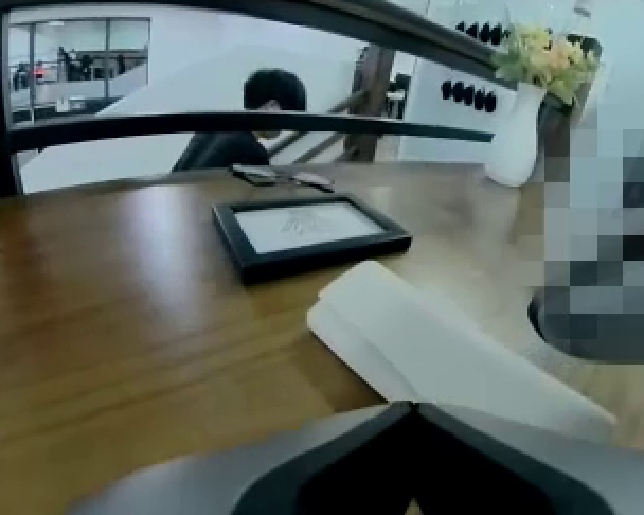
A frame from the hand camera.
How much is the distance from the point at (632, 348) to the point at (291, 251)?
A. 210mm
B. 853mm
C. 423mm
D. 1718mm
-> A
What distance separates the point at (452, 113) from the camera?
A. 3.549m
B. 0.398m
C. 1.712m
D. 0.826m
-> A
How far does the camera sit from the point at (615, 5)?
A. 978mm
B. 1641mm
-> B
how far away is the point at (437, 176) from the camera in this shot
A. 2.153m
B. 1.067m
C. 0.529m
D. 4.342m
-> C
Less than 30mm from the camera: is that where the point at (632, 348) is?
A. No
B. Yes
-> A
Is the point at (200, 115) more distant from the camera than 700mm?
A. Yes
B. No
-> B
